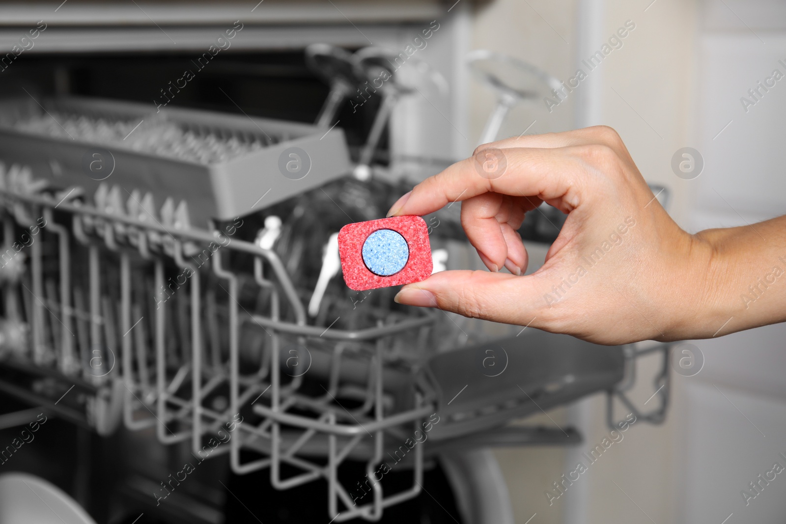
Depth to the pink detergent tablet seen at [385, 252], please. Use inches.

16.6 inches.

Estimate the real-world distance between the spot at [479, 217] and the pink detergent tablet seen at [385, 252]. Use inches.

2.2 inches.

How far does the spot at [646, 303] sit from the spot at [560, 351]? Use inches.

3.8 inches.

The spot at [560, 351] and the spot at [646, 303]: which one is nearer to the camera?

The spot at [646, 303].

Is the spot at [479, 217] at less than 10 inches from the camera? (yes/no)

No.

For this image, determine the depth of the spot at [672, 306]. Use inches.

17.0 inches.

